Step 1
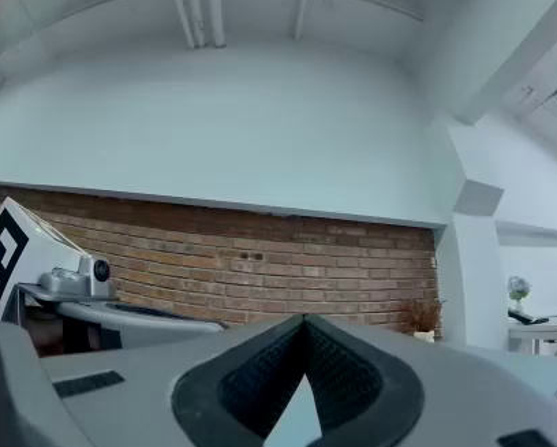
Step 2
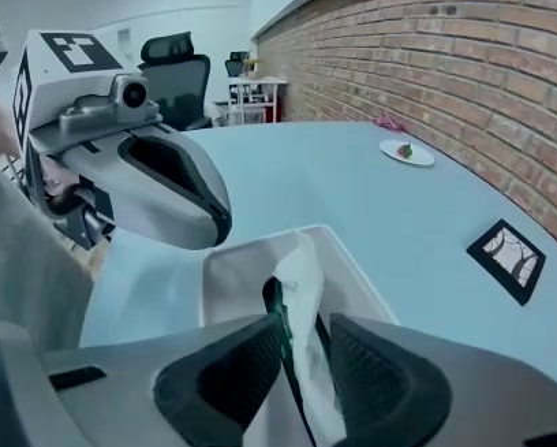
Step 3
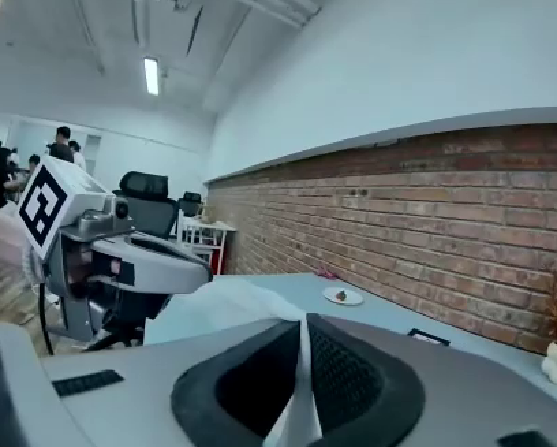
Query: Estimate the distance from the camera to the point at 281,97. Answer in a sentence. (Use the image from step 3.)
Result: The range from the camera to the point at 281,97 is 1553 mm.
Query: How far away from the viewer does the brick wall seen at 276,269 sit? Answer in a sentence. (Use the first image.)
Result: Relative to the camera, the brick wall seen at 276,269 sits at a depth of 1016 mm.
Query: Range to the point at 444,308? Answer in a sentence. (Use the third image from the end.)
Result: Along the camera's viewing axis, the point at 444,308 is 928 mm out.
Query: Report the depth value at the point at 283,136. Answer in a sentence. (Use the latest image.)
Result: From the lens, the point at 283,136 is about 1424 mm away.
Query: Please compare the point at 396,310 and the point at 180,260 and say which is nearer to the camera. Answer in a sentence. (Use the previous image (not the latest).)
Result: Between the point at 396,310 and the point at 180,260, the one that comes first in depth is the point at 396,310.
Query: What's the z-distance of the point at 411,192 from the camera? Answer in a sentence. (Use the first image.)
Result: The photo places the point at 411,192 at a depth of 1036 mm.
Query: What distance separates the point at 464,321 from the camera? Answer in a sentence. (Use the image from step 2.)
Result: Measured from the camera, the point at 464,321 is 161 mm away.
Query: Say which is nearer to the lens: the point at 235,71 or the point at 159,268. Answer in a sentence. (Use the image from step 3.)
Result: The point at 235,71 and the point at 159,268 differ in depth, and the closer of them is the point at 159,268.
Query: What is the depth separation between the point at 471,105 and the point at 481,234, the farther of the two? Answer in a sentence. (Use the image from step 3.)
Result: Along the viewing axis, the point at 481,234 lies beyond the point at 471,105 by 68 mm.
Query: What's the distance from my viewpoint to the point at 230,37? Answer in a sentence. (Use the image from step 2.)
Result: By my estimate, the point at 230,37 is 3040 mm from the camera.
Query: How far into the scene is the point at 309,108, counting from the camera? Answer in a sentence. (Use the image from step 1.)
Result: The camera is separated from the point at 309,108 by 1175 mm.
